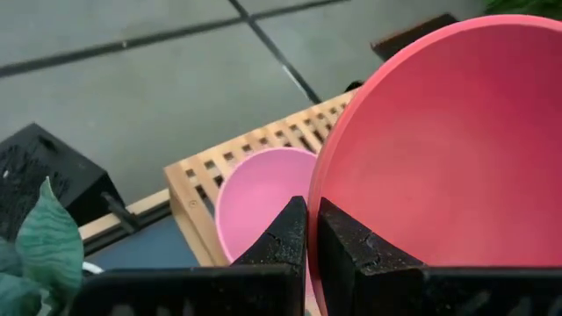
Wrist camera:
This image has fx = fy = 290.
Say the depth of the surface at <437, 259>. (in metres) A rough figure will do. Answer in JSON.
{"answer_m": 0.14}
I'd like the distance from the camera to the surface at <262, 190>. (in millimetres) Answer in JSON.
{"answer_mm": 317}
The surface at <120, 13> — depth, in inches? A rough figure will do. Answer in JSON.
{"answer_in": 72}
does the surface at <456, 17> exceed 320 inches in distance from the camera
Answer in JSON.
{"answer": false}
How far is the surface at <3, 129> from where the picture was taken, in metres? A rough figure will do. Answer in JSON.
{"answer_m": 1.26}
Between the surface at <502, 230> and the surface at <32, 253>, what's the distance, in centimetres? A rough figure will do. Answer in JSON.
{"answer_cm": 35}
